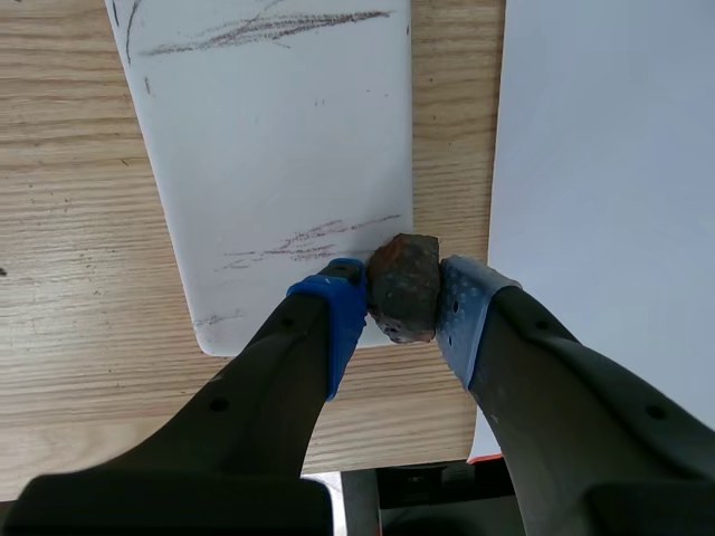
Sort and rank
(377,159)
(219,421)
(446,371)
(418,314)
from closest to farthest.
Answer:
(219,421) < (377,159) < (418,314) < (446,371)

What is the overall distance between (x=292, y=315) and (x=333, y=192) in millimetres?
30

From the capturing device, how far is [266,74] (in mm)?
90

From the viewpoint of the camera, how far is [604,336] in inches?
5.68

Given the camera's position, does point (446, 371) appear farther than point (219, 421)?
Yes

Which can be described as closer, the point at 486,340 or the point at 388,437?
the point at 486,340

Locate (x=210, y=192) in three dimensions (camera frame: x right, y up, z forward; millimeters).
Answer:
(-35, 19, 101)

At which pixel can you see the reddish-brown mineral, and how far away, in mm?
(406, 277), 123 mm

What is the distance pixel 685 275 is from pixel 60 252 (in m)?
0.18

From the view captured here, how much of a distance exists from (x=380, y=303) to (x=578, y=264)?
0.199 feet

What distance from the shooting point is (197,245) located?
0.11m

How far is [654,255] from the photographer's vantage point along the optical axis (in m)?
0.13

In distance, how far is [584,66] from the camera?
0.11 metres

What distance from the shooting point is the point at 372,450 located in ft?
0.54

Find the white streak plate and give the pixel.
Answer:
(280,145)

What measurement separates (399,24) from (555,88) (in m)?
0.04

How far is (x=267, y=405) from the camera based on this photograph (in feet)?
0.27

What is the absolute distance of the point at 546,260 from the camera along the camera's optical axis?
0.13 meters

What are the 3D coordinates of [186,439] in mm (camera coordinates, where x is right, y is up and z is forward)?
(-29, -27, 71)
